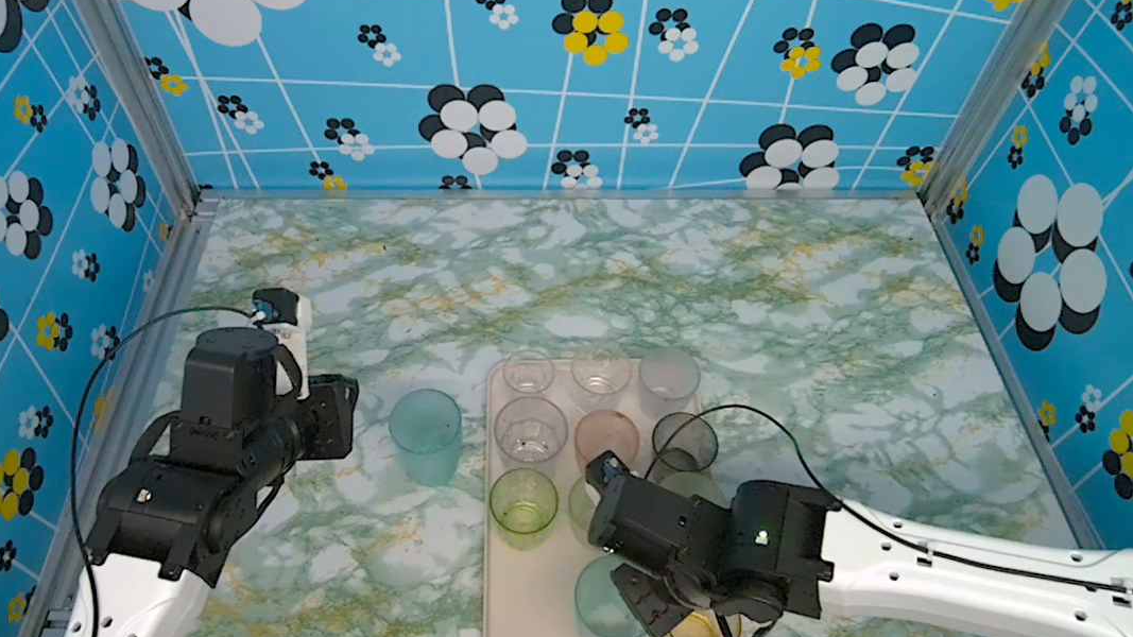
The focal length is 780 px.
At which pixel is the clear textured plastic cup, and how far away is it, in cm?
(661, 373), 93.7 cm
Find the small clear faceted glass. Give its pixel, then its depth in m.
(599, 373), 0.881 m
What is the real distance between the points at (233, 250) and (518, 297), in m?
0.435
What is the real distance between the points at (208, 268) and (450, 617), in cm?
61.4
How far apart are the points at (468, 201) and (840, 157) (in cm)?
58.5
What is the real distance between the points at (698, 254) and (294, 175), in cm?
64.3
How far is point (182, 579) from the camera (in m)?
0.466
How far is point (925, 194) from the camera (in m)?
1.243
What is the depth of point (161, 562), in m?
0.467
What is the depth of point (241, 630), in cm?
83.2
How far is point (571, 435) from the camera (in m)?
0.877
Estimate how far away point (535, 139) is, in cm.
120.7
